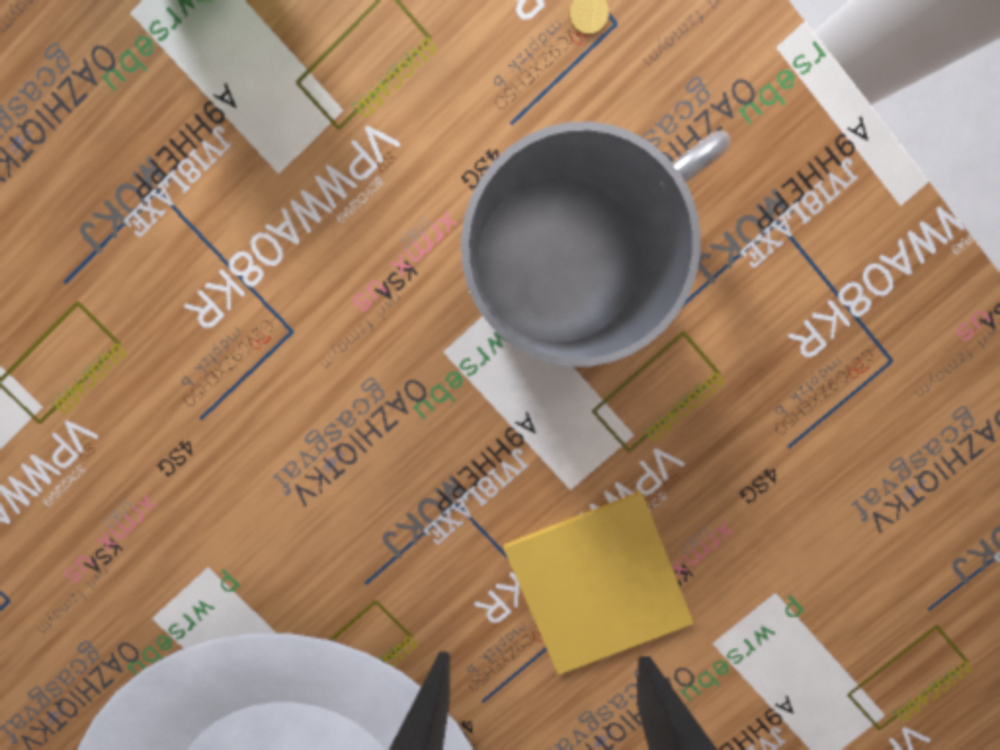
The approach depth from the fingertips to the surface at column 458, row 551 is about 7.7 in.
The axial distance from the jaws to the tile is 7.6 in.
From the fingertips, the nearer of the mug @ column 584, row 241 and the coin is the mug.
